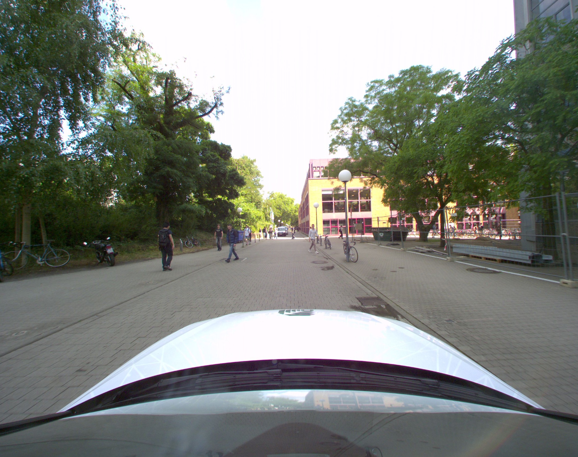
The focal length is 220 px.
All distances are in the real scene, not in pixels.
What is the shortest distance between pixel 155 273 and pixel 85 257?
5.62 meters

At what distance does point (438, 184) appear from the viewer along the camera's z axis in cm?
1119

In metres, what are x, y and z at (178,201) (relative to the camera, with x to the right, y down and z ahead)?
(-8.86, -1.99, 16.80)

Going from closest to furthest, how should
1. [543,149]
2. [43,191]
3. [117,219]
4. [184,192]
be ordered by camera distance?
1. [543,149]
2. [43,191]
3. [117,219]
4. [184,192]

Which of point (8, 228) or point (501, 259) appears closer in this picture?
point (501, 259)

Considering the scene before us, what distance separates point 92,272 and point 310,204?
28909mm

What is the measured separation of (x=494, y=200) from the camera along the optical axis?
6697 mm

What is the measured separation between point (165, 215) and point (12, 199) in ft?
27.6

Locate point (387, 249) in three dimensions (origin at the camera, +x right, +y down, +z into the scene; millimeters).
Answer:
(5636, 1307, 12911)

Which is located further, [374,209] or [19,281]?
[374,209]

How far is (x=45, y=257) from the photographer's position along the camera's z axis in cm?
911

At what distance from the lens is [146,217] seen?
13.5 metres

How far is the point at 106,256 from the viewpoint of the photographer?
8800mm

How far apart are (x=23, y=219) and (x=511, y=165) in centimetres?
1682

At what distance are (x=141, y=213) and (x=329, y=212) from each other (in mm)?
28077

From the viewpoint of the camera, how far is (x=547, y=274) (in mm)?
5000

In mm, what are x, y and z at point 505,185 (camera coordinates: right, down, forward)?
(6656, -1280, 6765)

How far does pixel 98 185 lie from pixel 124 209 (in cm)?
696

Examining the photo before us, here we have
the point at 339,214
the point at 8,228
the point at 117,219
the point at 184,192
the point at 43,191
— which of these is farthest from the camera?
the point at 339,214

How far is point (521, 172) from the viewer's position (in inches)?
252

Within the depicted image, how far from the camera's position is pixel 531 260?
674 centimetres

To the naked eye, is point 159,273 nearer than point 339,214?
Yes

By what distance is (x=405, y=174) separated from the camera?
10882 millimetres
